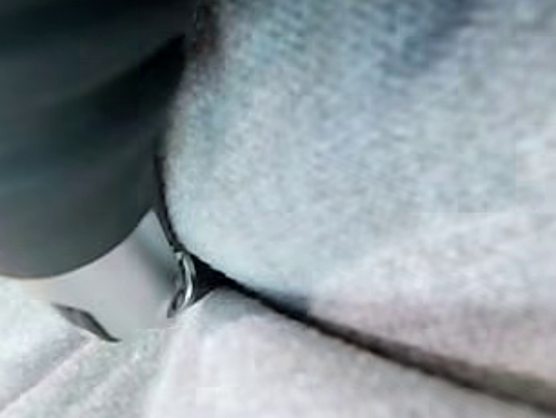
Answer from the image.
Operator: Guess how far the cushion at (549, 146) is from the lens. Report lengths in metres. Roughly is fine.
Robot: Maybe 0.05 metres.
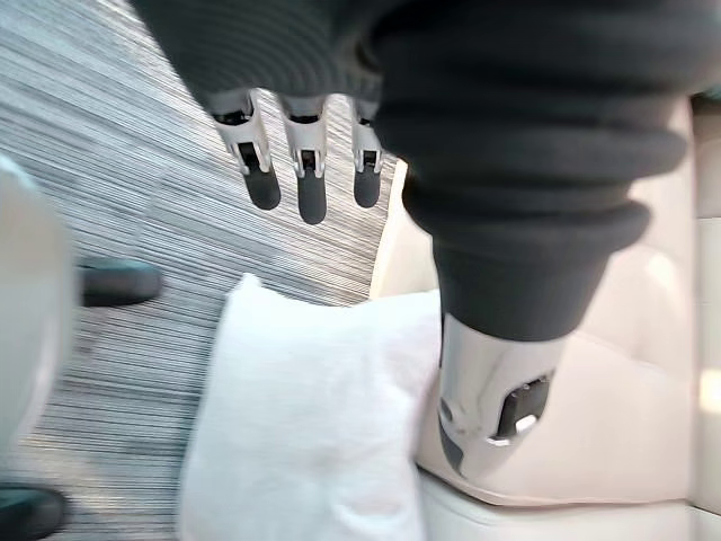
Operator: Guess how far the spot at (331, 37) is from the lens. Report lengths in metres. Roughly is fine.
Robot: Maybe 0.06 metres.
